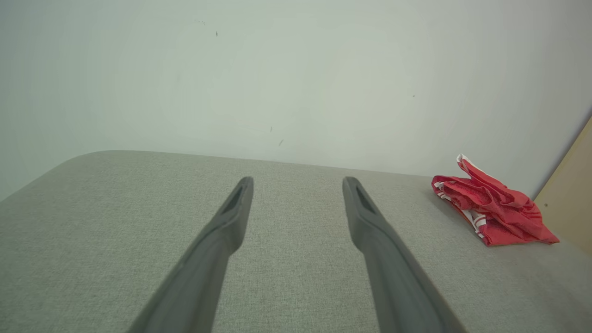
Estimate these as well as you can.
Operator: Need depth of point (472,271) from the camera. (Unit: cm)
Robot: 31.0
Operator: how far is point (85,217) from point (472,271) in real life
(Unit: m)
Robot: 0.527
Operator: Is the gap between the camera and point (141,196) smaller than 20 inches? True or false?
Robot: True.
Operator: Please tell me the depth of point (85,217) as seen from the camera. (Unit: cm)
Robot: 26.7
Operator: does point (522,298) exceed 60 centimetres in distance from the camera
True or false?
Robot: False.
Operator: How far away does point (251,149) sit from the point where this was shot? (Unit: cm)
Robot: 60.9
